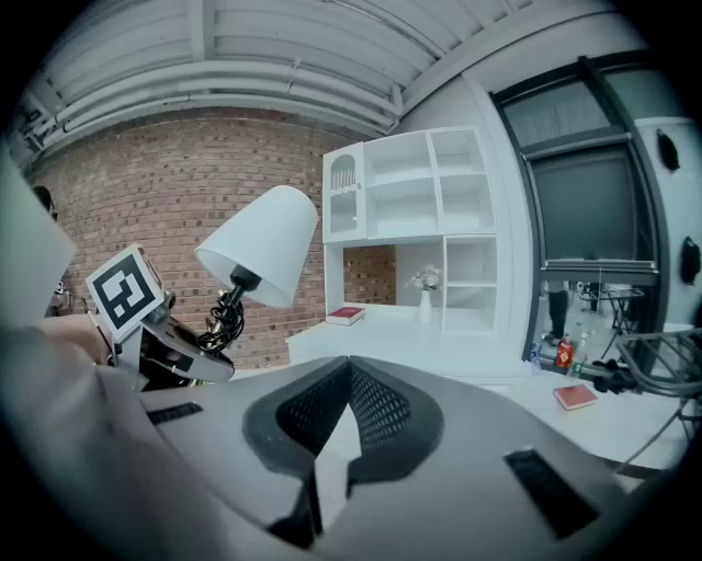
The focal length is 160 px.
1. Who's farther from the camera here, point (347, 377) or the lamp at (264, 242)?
The lamp at (264, 242).
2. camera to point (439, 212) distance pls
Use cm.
74.9 centimeters.
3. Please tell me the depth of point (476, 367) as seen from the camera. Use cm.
44.7 centimeters.
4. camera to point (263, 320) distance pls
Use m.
1.092 meters.
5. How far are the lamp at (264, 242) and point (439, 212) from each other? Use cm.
83.4 centimeters.
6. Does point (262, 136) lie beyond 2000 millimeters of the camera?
Nope.
